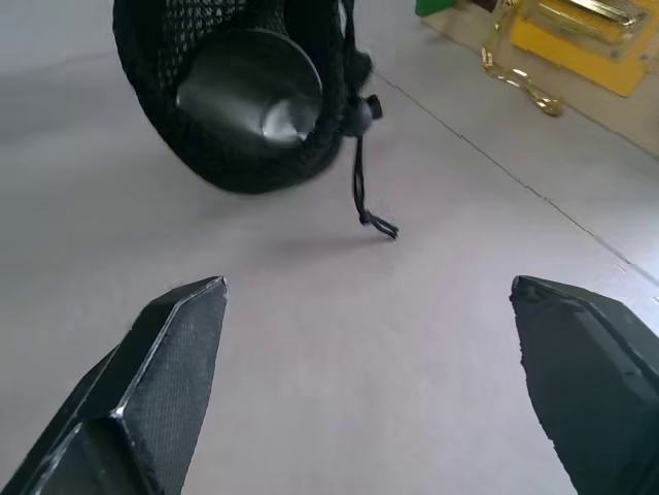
camera-to-spot at pixel <450, 479> distance (centimetres) ... 15
depth of the spot at pixel <452, 287> (centimetres) ... 20
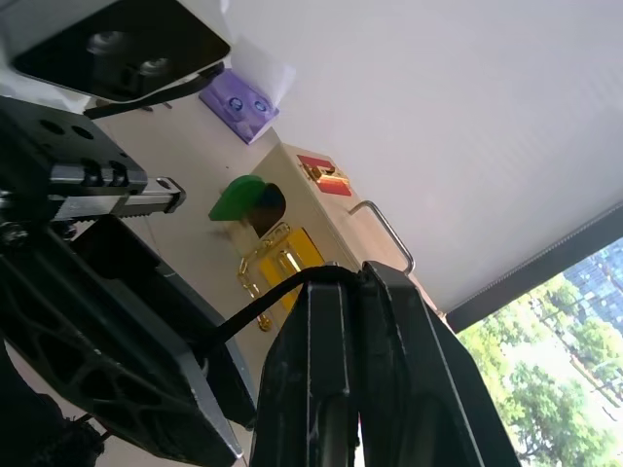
camera-to-spot at pixel <482, 149> distance (centimetres) ... 76
depth of the spot at pixel <171, 16> (centimetres) ... 9
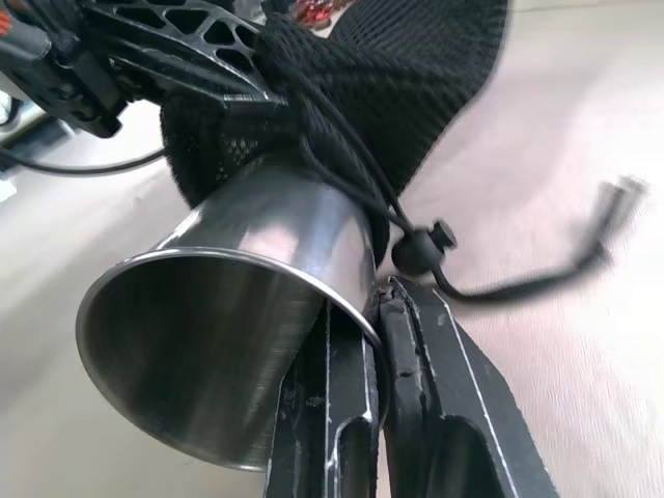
camera-to-spot at pixel <191, 66> distance (centimetres) ... 11
depth of the small round black toggle @ <421, 249> (centimetres) ... 12
